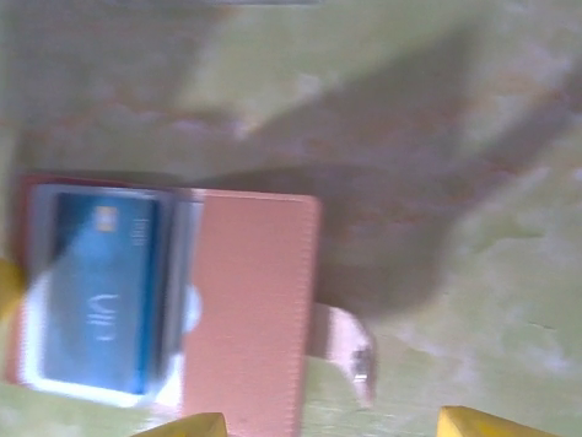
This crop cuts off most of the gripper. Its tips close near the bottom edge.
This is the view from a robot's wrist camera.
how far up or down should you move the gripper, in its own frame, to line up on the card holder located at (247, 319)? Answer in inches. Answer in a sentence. The up/down offset of the card holder located at (247, 319) from the tool axis, in gripper coordinates, is 1.6in down.
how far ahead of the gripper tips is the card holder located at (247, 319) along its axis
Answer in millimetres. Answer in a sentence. The card holder located at (247, 319) lies ahead of the gripper tips, along the gripper axis, by 100mm.
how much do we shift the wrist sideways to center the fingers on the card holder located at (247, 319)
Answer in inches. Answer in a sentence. The left/right displacement of the card holder located at (247, 319) relative to the tool tip is 1.3in to the left.
